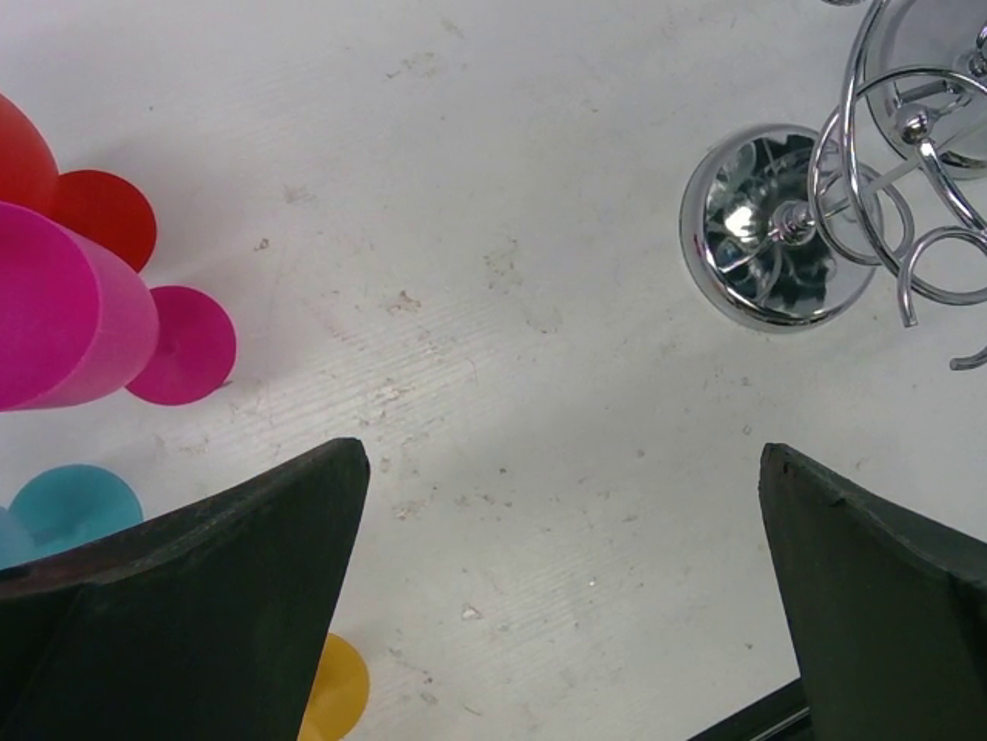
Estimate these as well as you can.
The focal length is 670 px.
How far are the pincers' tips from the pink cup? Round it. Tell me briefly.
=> It's 24cm.
